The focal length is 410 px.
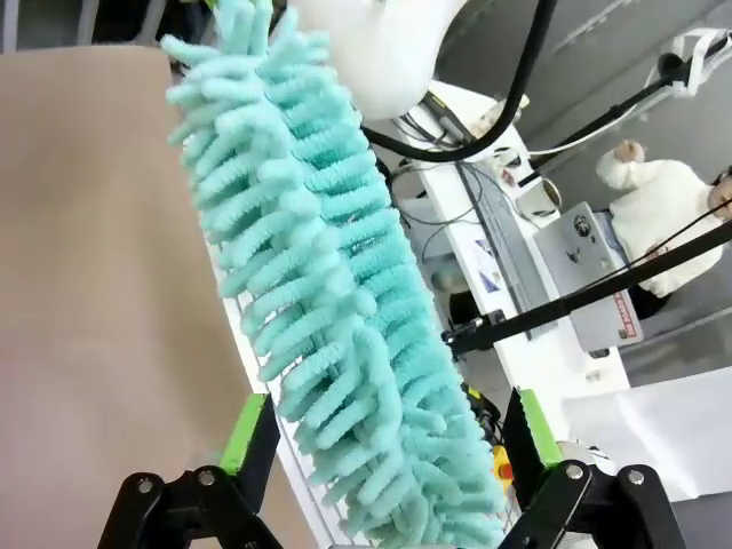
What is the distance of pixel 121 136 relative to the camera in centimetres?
42.8

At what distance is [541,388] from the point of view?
74.2 cm

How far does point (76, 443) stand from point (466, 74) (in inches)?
120.92

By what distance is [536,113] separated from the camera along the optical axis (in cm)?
259.8

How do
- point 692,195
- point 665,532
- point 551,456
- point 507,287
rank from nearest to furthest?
1. point 665,532
2. point 551,456
3. point 507,287
4. point 692,195

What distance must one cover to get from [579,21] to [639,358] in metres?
2.284

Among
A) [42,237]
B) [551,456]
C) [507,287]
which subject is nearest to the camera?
[551,456]

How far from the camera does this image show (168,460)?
35.0 centimetres

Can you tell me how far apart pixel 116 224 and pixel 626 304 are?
0.914 metres

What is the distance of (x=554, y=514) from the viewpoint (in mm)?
77

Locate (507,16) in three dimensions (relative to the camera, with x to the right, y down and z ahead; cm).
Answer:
(89.9, -189.2, 225.6)

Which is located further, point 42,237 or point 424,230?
point 424,230

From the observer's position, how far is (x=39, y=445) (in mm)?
269

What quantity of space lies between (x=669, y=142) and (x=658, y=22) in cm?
91.7

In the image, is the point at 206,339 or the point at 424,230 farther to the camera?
the point at 424,230

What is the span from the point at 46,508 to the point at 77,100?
1.569ft

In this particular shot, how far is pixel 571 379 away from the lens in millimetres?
813

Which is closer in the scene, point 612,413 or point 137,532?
point 137,532

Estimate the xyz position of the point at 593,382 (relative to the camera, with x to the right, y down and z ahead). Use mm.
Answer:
(509, 202, 858)

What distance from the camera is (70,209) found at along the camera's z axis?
0.361 m

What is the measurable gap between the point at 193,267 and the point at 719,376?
73.7 centimetres

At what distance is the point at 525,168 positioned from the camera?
1115 mm

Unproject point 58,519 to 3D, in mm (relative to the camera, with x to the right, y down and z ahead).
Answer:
(-283, 201, 253)
